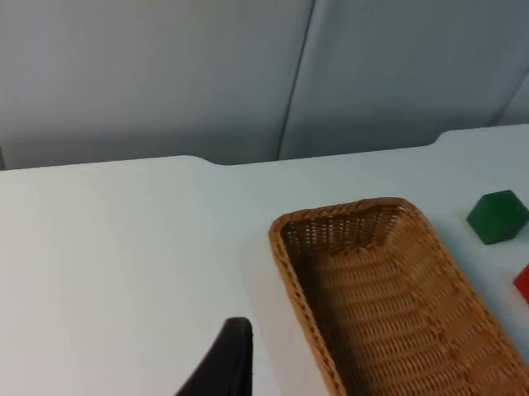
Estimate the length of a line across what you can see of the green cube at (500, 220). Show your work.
Actual size ≈ 6.7 cm
Opposite edges: (481, 198), (514, 236)
Size in pixels = √((514 − 481)² + (236 − 198)²) = 50 px
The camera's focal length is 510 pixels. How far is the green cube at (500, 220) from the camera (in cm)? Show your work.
Distance = focal length × actual size / size in pixels = 510 × 6.7 / 50 = 68.3 cm
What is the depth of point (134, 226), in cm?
61.9
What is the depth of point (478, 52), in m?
0.807
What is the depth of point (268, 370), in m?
0.519
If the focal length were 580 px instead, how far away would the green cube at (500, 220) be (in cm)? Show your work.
Distance = focal length × actual size / size in pixels = 580 × 6.7 / 50 = 77.7 cm
